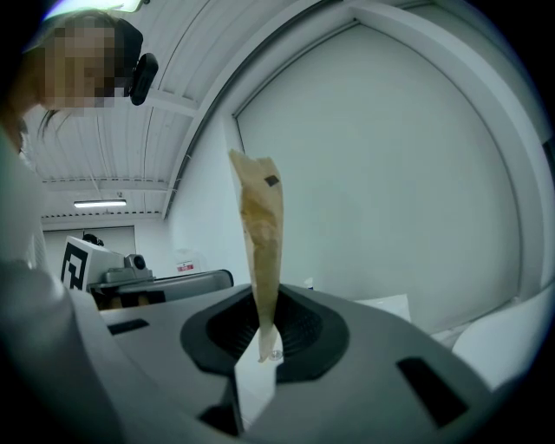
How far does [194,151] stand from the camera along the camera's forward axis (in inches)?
59.10

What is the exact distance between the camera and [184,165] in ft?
5.874

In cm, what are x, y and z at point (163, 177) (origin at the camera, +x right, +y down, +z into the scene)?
(-211.3, -83.7, 195.3)

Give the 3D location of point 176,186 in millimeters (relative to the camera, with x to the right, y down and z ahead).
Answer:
(-1979, -696, 2206)

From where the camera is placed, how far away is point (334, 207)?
23.84 inches

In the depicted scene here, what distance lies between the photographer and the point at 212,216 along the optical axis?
43.74 inches

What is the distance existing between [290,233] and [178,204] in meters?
2.432

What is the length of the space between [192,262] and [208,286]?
161.3cm

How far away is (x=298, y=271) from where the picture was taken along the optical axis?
0.741 metres

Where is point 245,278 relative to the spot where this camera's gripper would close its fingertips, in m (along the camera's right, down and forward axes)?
(-0.195, 0.338, 0.732)

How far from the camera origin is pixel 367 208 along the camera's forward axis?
0.509m

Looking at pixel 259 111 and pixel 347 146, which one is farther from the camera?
pixel 259 111

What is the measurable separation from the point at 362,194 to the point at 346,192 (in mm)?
72

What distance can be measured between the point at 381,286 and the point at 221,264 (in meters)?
1.122

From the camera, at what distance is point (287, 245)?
31.04 inches

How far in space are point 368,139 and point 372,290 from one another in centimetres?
70.7

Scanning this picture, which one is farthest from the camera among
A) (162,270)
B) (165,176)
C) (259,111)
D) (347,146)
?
(162,270)

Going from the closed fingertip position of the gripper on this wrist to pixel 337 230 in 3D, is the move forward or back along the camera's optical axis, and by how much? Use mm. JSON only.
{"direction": "forward", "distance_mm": 492}

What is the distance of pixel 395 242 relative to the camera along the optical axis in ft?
1.423

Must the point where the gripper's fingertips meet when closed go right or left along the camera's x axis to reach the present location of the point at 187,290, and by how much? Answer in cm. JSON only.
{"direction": "left", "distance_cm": 6.3}

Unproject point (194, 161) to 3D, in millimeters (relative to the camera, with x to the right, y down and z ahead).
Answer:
(-1065, -792, 1478)

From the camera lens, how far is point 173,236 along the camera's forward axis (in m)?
2.843

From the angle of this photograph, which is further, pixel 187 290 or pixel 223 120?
pixel 223 120

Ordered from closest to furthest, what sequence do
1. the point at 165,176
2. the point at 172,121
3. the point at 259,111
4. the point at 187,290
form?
the point at 187,290 → the point at 259,111 → the point at 172,121 → the point at 165,176

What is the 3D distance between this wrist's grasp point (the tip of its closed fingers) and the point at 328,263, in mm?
614

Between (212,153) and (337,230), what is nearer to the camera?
(337,230)

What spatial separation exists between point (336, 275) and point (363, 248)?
7.66 inches
